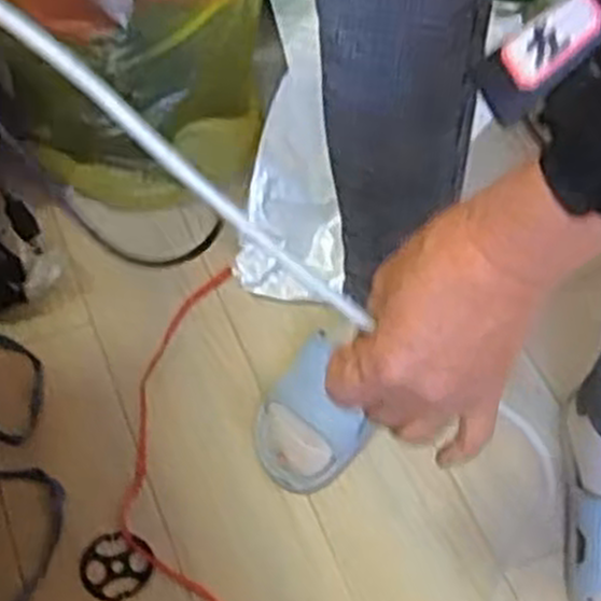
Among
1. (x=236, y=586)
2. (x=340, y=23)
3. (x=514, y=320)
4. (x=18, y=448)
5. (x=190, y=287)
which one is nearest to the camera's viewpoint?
(x=514, y=320)

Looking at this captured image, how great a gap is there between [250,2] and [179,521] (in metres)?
0.537

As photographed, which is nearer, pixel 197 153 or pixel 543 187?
pixel 543 187

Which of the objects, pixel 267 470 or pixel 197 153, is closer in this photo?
pixel 267 470

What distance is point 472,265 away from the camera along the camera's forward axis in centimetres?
38.3

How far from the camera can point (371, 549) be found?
0.744 m

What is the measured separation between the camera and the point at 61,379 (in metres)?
0.824

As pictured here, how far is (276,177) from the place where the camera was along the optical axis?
86.3 cm

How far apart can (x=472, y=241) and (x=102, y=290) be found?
58.0 centimetres

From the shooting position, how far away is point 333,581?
72.5 cm

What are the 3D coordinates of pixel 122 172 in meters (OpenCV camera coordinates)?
(-0.184, -0.127, 0.911)

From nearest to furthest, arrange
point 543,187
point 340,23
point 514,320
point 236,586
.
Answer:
point 543,187 < point 514,320 < point 340,23 < point 236,586

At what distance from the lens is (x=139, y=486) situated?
76.8 cm

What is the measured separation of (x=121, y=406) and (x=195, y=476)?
4.07 inches

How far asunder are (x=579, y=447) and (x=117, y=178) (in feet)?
1.741

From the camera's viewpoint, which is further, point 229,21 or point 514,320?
point 229,21

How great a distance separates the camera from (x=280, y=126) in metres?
0.872

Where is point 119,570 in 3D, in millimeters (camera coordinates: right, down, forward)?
(-158, 235, 721)

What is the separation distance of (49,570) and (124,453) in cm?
12.8

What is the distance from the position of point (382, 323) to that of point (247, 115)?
24.32 inches

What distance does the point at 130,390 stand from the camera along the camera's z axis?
82.7 centimetres

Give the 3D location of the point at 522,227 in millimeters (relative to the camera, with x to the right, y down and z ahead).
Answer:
(89, -27, 359)

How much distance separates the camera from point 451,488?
0.781 meters
